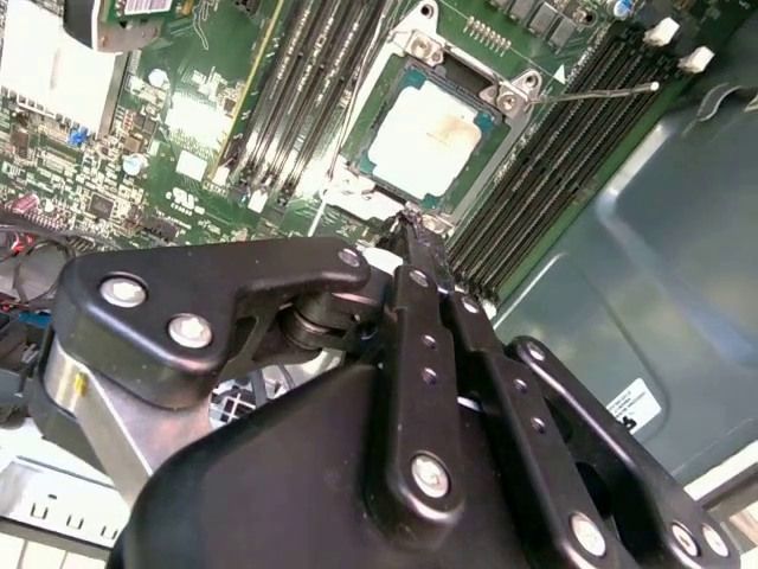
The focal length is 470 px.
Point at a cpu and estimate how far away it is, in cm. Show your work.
Location: (434, 136)
Opposite edges: (396, 186), (453, 96)
Size in pixels = √((453 − 396)² + (186 − 96)²) = 107 px
True size ≈ 4.9 cm
Depth = focal length × true size / size in pixels = 470 × 4.9 / 107 = 21.5 cm
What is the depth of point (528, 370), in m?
0.10
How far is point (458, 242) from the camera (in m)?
0.25
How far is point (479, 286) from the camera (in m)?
0.26
